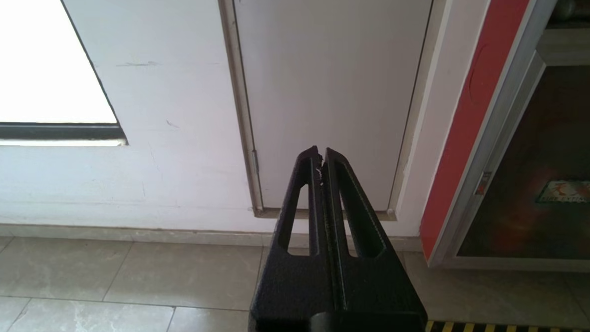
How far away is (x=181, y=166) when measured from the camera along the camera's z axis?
117.7cm

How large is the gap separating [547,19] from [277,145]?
77.5 cm

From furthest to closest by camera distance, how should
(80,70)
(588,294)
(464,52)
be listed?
(588,294), (80,70), (464,52)

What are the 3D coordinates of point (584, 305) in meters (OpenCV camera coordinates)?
(1.049, 0.506, 1.148)

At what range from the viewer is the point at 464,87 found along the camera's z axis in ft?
2.942

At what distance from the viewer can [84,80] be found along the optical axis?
3.490 feet

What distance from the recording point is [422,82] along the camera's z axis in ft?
3.117

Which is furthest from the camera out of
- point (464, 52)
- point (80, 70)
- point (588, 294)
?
point (588, 294)

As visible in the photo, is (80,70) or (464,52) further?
(80,70)

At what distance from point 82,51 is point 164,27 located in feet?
1.114

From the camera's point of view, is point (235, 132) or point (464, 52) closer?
point (464, 52)

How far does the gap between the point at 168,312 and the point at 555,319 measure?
1.403 meters

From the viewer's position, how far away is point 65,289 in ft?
4.228

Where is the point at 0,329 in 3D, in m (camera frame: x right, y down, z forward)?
(-1.114, 0.618, 1.179)

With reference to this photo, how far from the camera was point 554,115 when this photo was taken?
2.457 feet

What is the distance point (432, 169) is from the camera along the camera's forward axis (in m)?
1.095

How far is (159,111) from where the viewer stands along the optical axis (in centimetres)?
103.9

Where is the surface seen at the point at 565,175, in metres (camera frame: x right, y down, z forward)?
(0.721, 0.027, 0.850)

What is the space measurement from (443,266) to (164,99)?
1.100m

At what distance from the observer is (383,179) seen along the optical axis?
1.188 m

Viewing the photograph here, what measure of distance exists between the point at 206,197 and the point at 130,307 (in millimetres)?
515

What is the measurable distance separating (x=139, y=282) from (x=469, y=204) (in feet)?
4.136

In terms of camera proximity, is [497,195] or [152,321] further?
[152,321]
